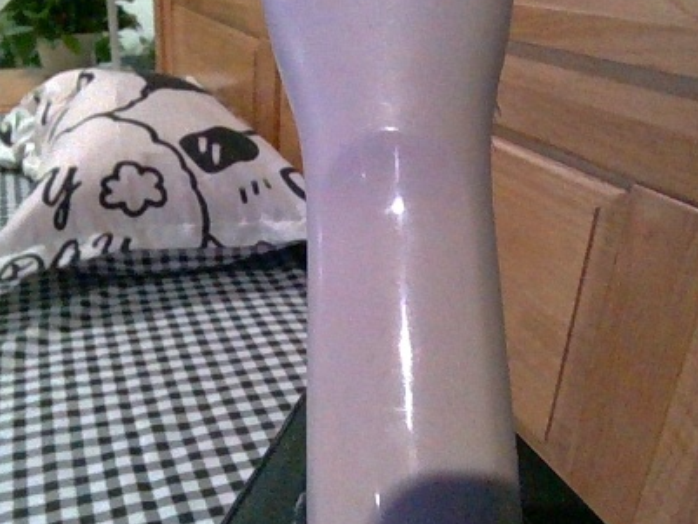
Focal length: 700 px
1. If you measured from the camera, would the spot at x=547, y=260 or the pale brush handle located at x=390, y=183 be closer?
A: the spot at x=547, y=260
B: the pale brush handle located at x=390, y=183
B
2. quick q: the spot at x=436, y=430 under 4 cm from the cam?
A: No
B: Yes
A
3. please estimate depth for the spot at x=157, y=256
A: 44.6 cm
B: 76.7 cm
B
